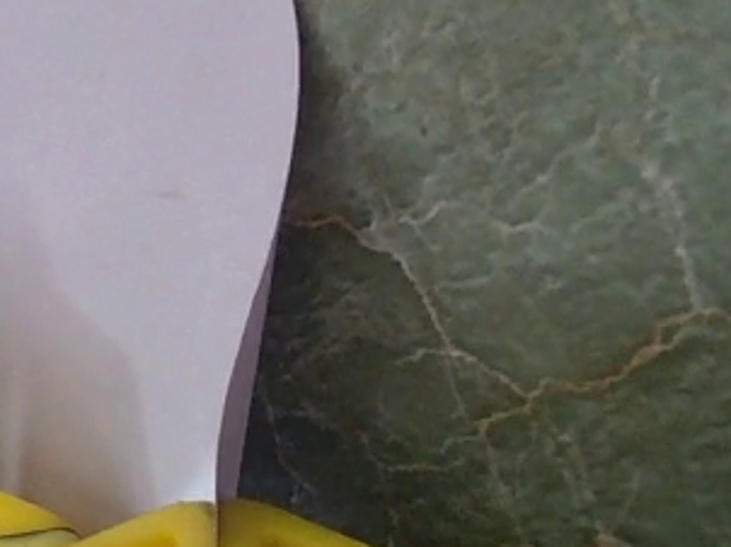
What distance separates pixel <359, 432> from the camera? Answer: The z-distance from the camera to pixel <359, 432> is 9.9 centimeters.
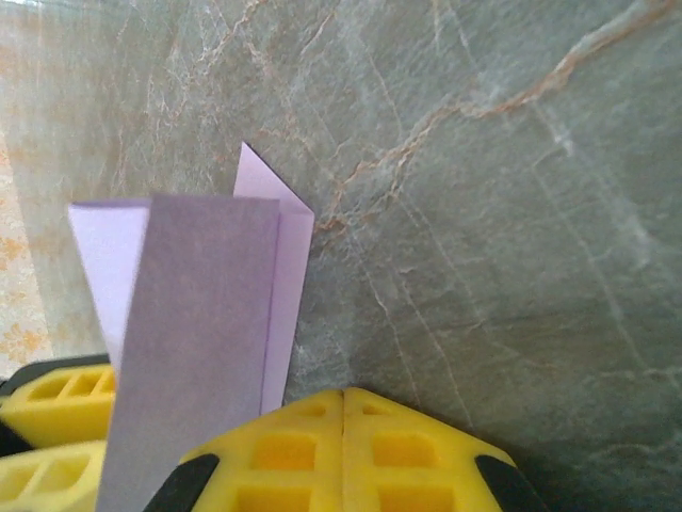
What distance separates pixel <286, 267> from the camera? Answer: The z-distance from the camera to pixel <286, 267> is 10.5 centimeters.
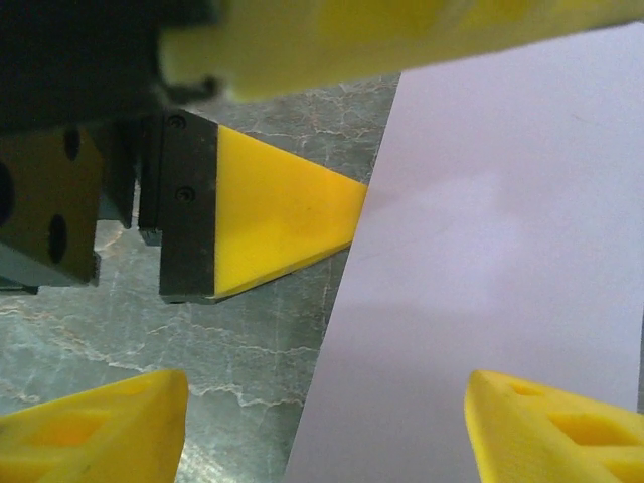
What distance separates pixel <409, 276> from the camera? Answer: The z-distance from the camera to pixel <409, 276> is 14.3 centimeters.
